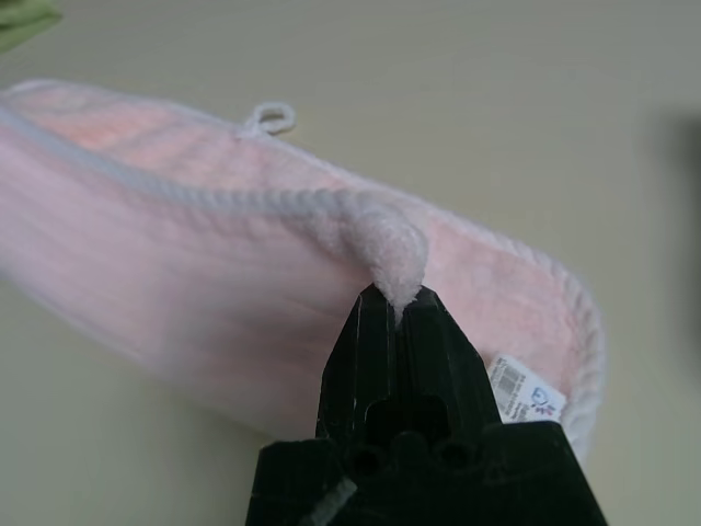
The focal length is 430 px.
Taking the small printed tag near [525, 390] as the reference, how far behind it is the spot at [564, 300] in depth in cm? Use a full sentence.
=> From the camera, the spot at [564, 300] is more distant than the small printed tag near [525, 390] by 2.3cm.
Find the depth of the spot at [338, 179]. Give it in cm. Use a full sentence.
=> From the look of it, the spot at [338, 179] is 22.0cm from the camera.
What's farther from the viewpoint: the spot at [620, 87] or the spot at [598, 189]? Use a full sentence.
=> Of the spot at [620, 87] and the spot at [598, 189], the camera is farther from the spot at [620, 87].
